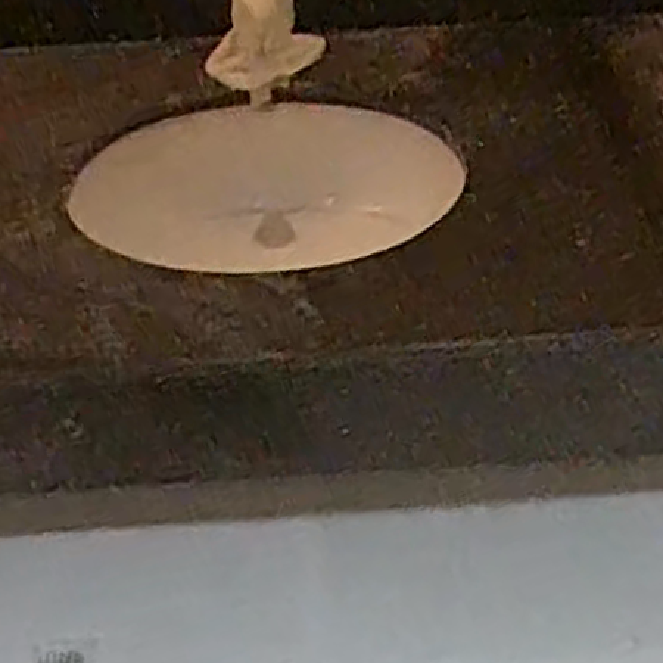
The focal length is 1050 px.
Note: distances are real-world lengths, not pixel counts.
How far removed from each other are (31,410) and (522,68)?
2.469ft

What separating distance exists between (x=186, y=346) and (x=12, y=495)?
0.267 meters

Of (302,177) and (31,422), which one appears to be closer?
(31,422)

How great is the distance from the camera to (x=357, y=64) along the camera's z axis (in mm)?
1285

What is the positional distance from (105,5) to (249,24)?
0.638 feet

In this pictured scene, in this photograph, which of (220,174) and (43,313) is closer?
(43,313)

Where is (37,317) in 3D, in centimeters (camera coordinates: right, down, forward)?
(-28.8, -1.5, 103.5)

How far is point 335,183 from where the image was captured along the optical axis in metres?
1.363

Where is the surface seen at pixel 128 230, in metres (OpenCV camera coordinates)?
(-0.263, -0.132, 1.363)

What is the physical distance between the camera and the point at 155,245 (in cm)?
136.5

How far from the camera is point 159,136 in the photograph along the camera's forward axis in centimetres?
131.9

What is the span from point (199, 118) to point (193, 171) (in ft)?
0.258

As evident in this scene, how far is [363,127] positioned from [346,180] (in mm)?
76

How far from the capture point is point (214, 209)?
137.2 centimetres

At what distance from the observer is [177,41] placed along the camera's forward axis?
1303 millimetres

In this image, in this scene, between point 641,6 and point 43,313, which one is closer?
point 43,313

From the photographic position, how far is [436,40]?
1.299m

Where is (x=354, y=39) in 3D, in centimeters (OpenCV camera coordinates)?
(2.8, -36.6, 130.3)

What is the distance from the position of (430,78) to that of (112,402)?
1.852 feet

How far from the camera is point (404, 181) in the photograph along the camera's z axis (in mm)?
1350

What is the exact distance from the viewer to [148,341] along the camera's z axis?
1.065 m
